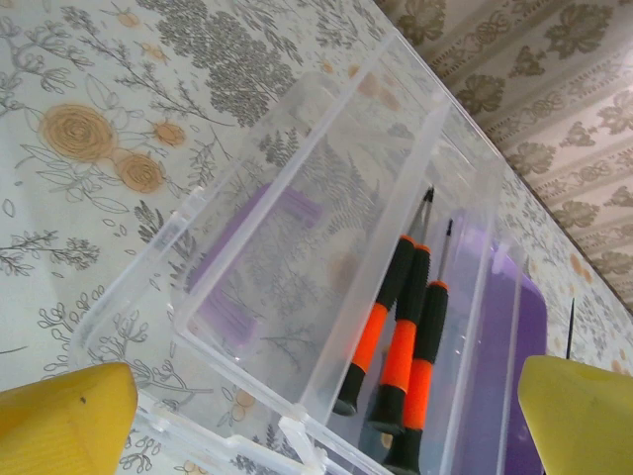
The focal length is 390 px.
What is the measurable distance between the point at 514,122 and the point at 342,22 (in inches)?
12.52

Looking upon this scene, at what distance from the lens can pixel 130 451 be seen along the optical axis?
7.82 inches

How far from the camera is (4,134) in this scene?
210 millimetres

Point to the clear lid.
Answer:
(297, 247)

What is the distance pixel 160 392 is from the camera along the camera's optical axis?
216 mm

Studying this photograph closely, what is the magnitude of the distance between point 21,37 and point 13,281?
5.95 inches

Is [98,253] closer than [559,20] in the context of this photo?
Yes

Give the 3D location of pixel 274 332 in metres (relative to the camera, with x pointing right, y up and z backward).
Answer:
(-0.032, -0.067, -0.272)

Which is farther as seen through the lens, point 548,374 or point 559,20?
point 559,20

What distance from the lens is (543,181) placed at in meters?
0.646

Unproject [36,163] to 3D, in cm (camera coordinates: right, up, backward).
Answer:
(-16.0, 4.2, -21.5)

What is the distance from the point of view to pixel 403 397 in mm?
163

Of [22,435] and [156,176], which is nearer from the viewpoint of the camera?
[22,435]

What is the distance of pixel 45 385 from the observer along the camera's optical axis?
0.261ft

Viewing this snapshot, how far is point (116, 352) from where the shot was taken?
0.686 ft

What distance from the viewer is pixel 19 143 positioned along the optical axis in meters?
0.213

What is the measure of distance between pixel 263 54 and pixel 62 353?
0.946 feet
